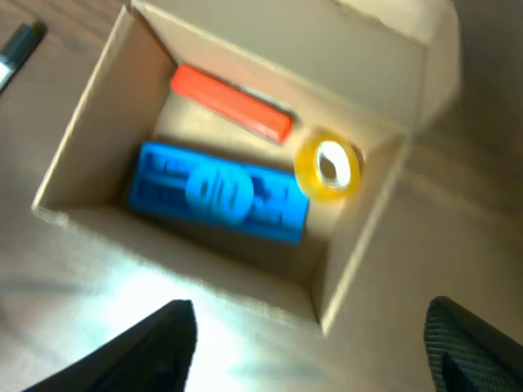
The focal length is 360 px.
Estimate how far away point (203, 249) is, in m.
0.293
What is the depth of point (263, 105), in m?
0.274
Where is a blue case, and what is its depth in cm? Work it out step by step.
Pixel: (195, 186)
Endpoints: (137, 173), (306, 213)
Span in the image = √((306 - 137)² + (213 - 173)²) = 174 px
Real span ≈ 14.3 cm
Distance = focal length × real span / span in the image = 360 × 14.3 / 174 = 29.6 cm
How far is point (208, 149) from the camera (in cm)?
30.9
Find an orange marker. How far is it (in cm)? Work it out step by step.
Pixel: (193, 83)
Endpoints: (175, 76), (289, 132)
Span in the image = √((289 - 175)² + (132 - 76)²) = 127 px
Real span ≈ 10.2 cm
Distance = focal length × real span / span in the image = 360 × 10.2 / 127 = 28.9 cm
